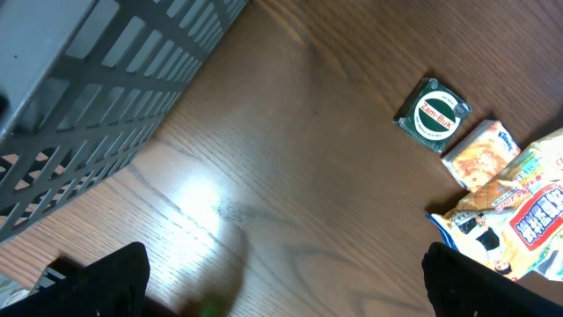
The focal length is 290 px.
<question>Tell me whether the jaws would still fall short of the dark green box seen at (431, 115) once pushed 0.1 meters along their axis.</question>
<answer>yes</answer>
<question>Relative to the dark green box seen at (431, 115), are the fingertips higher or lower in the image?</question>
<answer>lower</answer>
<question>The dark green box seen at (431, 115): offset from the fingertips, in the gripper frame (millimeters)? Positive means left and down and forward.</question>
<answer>[-170, 27, 246]</answer>
